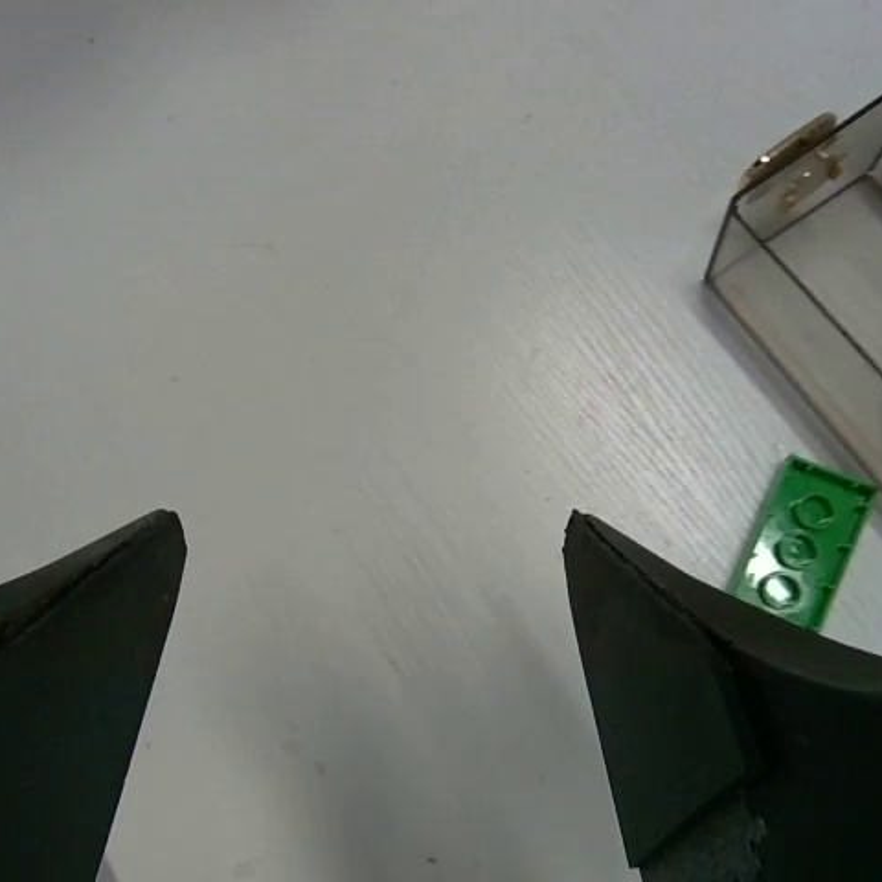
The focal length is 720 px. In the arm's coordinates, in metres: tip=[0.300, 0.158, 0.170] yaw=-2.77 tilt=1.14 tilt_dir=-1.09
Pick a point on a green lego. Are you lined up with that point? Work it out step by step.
Green lego: at (816, 509)
Going straight down, the gripper lands at: (471, 578)
Gap right in the picture ≈ 0.130 m
Gap up in the picture ≈ 0.023 m
Picture right, in the arm's axes = (cos(yaw), sin(yaw)) = (cos(-2.77), sin(-2.77)) = (-0.932, -0.363)
Picture up, in the arm's axes = (-sin(yaw), cos(yaw)) = (0.363, -0.932)
Move = gap right * picture right + gap up * picture up = 0.130 * (-0.932, -0.363) + 0.023 * (0.363, -0.932) = (-0.113, -0.069) m
Goal = tip + move = (0.300, 0.158) + (-0.113, -0.069) = (0.187, 0.089) m
Distance to move = sqrt((-0.113)^2 + (-0.069)^2) = 0.132 m
Lined up (within 0.02 m)? 0.132 >= 0.02, so no
